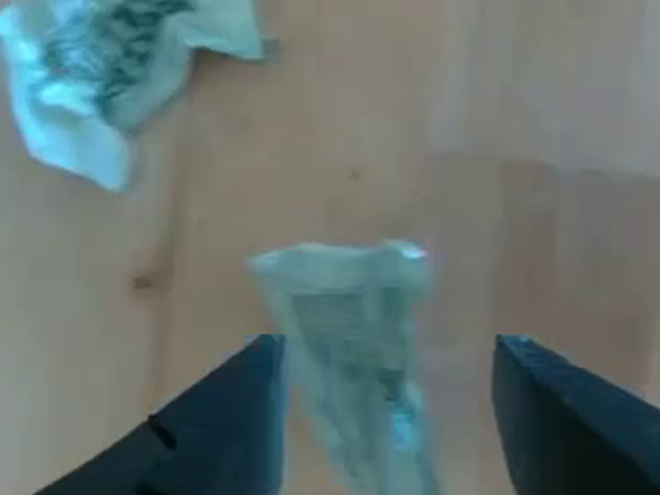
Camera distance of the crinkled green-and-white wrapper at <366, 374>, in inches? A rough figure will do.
5in
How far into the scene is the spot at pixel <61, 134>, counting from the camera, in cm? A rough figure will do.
12cm
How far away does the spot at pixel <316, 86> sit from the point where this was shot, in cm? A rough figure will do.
12cm
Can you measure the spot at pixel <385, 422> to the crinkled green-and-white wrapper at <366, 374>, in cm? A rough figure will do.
1cm
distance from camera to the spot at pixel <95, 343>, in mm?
131mm
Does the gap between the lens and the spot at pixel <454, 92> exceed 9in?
no
